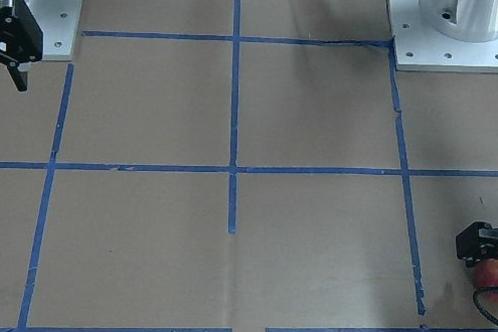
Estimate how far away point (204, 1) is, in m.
1.126
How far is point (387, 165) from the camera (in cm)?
98.7
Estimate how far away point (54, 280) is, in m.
0.876
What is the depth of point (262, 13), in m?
1.120
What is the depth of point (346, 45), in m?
1.093
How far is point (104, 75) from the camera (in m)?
1.040
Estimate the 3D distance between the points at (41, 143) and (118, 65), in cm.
16.9
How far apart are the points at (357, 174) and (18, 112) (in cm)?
49.0
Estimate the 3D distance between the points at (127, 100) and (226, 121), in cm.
15.2
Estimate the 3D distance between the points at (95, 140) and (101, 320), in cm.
27.5
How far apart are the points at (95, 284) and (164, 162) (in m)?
0.200
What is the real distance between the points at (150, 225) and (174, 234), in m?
0.038
